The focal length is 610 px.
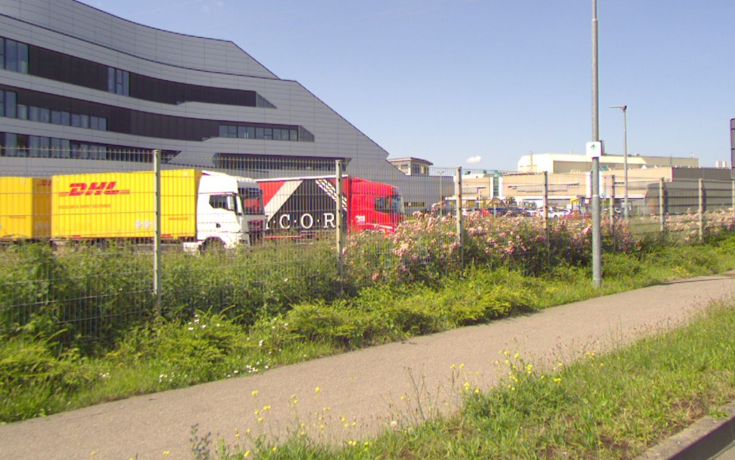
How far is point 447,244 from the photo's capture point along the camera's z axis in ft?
32.4

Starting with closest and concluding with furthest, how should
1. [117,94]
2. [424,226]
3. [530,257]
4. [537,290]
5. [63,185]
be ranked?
[537,290] → [424,226] → [530,257] → [63,185] → [117,94]

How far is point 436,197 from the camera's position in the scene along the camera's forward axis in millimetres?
9403

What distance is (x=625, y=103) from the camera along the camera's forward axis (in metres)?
22.8

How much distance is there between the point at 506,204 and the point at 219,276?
18.1 feet

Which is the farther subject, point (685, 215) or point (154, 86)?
point (154, 86)

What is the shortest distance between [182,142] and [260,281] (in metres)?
69.6

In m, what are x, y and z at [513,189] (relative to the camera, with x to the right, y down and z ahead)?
(2.53, -0.68, 10.74)

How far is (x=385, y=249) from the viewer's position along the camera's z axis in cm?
952

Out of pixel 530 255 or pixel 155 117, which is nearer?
pixel 530 255

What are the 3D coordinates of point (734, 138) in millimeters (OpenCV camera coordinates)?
(14314, -3484, 24365)

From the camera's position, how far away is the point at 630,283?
11142mm

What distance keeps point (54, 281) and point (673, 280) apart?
410 inches

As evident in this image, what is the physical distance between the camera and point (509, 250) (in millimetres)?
10816

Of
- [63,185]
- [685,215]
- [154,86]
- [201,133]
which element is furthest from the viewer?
[201,133]

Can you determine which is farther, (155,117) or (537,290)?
(155,117)

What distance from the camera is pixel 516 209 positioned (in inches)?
430

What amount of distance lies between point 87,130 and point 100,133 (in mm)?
1755

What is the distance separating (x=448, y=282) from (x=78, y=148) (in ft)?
196

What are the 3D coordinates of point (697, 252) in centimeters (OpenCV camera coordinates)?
(725, 46, 1389)

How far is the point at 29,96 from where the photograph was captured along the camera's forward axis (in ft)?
178

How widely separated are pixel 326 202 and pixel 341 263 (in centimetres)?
152

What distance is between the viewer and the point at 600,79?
10786 millimetres
